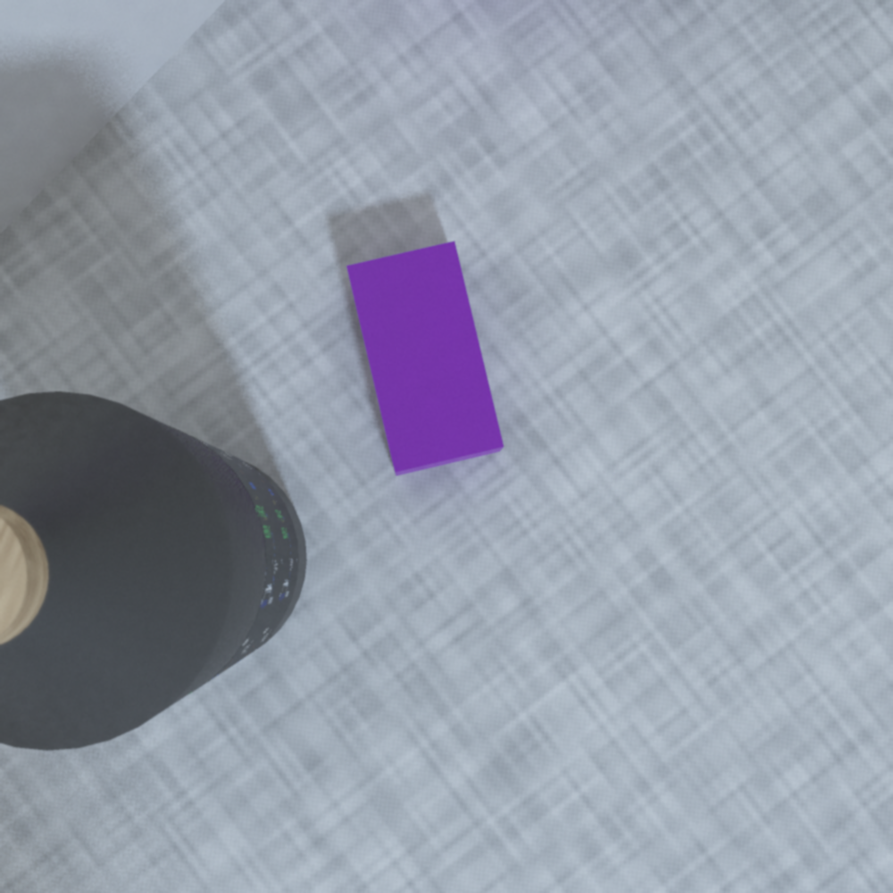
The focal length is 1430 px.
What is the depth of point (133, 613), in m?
0.32
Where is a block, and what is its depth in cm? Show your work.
Pixel: (425, 358)
Opposite edges: (401, 253), (450, 463)
Size in pixels = sqrt((450 - 401)^2 + (463 - 253)^2) = 216 px
True size: about 8.5 cm
Depth = focal length * true size / size in pixels = 1430 * 8.5 / 216 = 56.3 cm
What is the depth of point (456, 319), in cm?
56.0
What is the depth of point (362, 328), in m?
0.56
